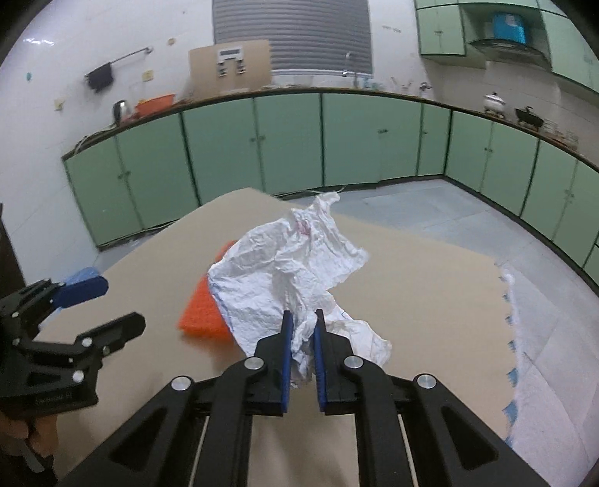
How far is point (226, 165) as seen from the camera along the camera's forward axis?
141.1cm

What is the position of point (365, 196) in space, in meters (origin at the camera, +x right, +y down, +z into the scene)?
(0.501, -0.359, 1.732)

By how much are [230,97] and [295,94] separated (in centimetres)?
41.0

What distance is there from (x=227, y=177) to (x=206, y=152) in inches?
8.82

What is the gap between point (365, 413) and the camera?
0.171 ft

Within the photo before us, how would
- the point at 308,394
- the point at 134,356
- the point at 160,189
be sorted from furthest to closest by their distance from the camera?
the point at 160,189
the point at 134,356
the point at 308,394

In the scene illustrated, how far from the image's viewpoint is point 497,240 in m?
1.183

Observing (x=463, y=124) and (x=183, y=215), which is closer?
(x=183, y=215)

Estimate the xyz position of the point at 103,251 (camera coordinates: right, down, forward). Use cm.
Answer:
(-148.6, 3.6, 135.2)

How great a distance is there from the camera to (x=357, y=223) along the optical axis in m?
0.368

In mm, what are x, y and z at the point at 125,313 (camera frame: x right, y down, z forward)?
(-221, 85, 232)

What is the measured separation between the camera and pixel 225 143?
1.332 meters

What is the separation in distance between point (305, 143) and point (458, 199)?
1.366m

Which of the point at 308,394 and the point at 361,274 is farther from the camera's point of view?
the point at 361,274

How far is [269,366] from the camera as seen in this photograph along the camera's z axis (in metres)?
0.081

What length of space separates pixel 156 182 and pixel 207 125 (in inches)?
18.93

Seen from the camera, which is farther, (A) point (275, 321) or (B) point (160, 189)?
(B) point (160, 189)

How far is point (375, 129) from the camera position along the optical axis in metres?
1.580

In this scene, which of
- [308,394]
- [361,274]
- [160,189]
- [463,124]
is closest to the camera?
[308,394]

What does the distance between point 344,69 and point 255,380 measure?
7.808 feet

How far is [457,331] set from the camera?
187mm

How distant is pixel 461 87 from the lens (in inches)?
71.36
